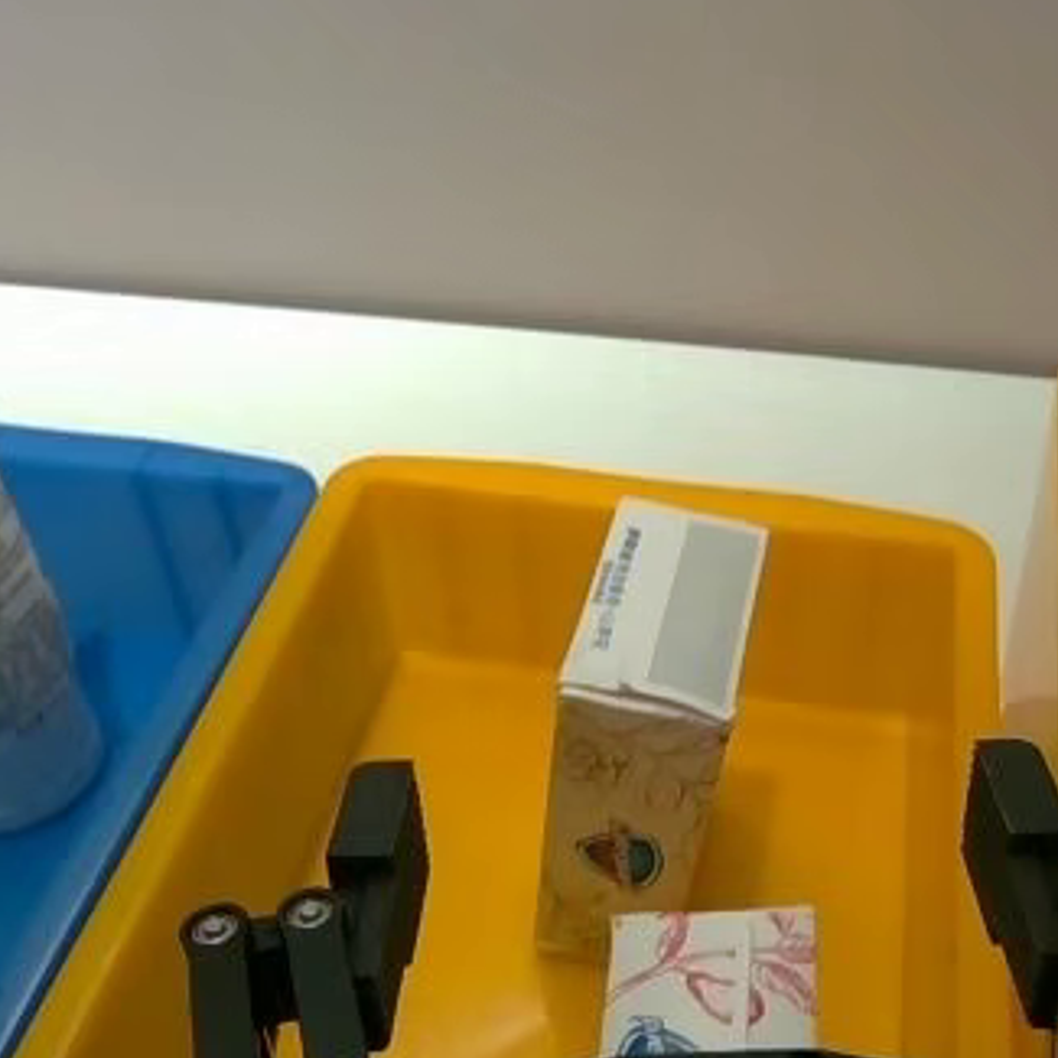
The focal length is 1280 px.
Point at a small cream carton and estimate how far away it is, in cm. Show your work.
Position in the image: (652, 668)
Opposite edges: (558, 719), (725, 750)
Span in pixels = sqrt((725 - 558)^2 + (750 - 719)^2) = 170 px
Actual span ≈ 3.3 cm
Depth = focal length * actual span / span in pixels = 1280 * 3.3 / 170 = 24.8 cm
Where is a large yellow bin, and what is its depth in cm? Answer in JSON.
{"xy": [415, 626], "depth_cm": 37.5}
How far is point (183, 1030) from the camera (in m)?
0.268
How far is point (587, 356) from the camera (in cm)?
50.0
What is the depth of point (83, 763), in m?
0.328
